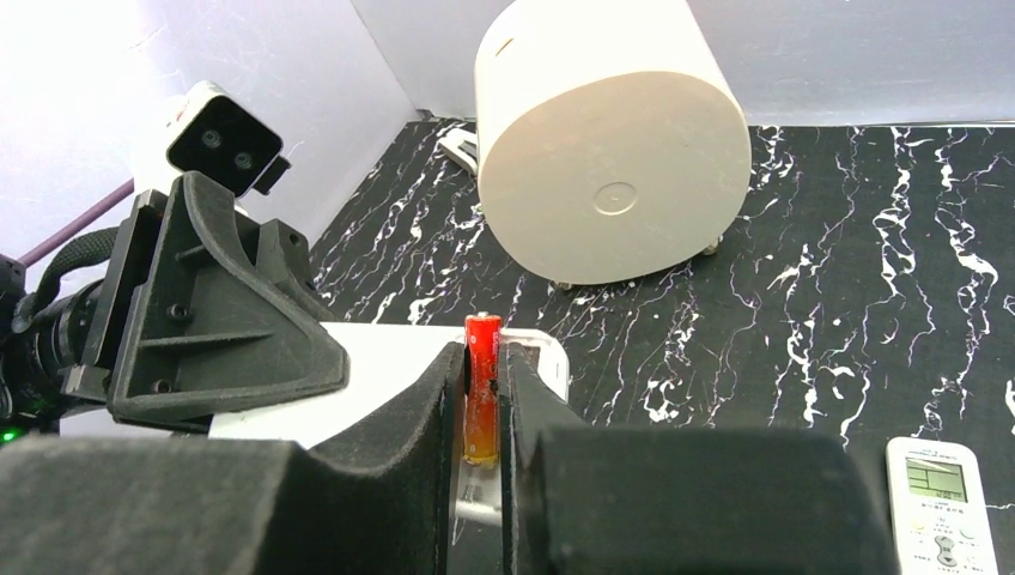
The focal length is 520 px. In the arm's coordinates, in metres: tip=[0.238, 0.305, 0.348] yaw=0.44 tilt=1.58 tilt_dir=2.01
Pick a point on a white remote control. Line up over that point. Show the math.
White remote control: at (935, 488)
Going straight down, the gripper lands at: (481, 354)
Gap right in the picture ≈ 0.191 m
Gap up in the picture ≈ 0.035 m (measured parallel to the ground, though from here the point appears below the landing spot)
Picture right, in the arm's axes = (cos(yaw), sin(yaw)) = (cos(0.44), sin(0.44)) = (0.905, 0.426)
Picture up, in the arm's axes = (-sin(yaw), cos(yaw)) = (-0.426, 0.905)
Move = gap right × picture right + gap up × picture up = 0.191 × (0.905, 0.426) + 0.035 × (-0.426, 0.905) = (0.158, 0.113) m
New position = tip + move = (0.238, 0.305) + (0.158, 0.113) = (0.396, 0.418) m
Length of the move = √(0.158² + 0.113²) = 0.194 m
Lined up to begin with (within 0.02 m)? 0.194 ≥ 0.02, so no
